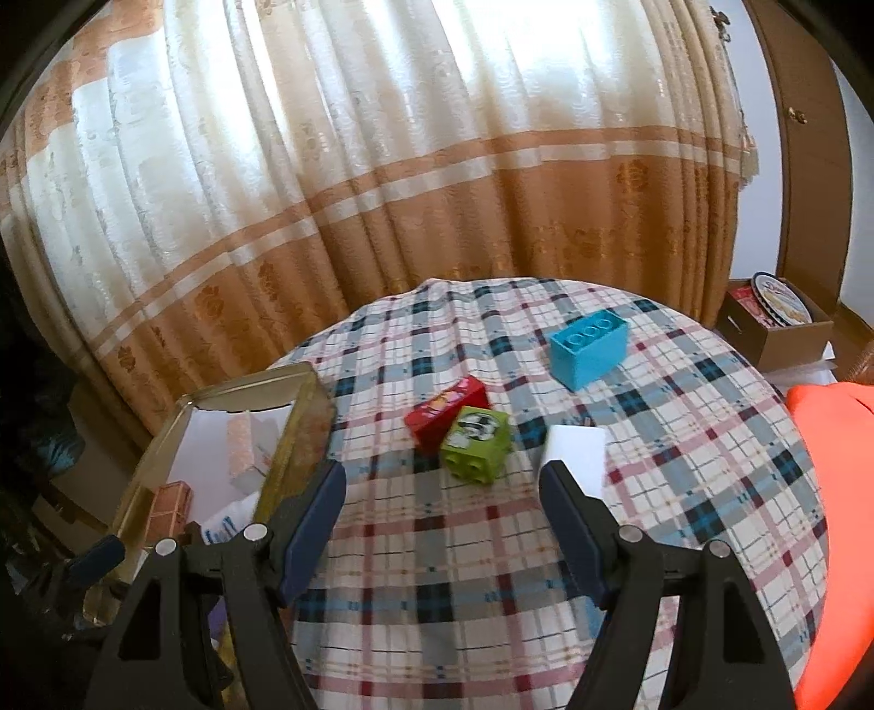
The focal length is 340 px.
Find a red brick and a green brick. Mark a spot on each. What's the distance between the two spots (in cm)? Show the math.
Red brick: at (446, 413), depth ≈ 23.0 cm
Green brick: at (476, 444), depth ≈ 20.0 cm
Gap across the image ≈ 2.4 cm
Depth gap = 23.0 - 20.0 = 3.0 cm
Distance = √(gap across the image² + depth gap²) = √(2.4² + 3.0²) = 3.8 cm
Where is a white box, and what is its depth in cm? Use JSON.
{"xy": [577, 456], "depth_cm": 18.4}
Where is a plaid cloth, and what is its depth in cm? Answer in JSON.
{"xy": [683, 492], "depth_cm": 15.5}
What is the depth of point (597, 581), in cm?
6.2
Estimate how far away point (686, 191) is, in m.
0.462
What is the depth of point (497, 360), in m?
0.302
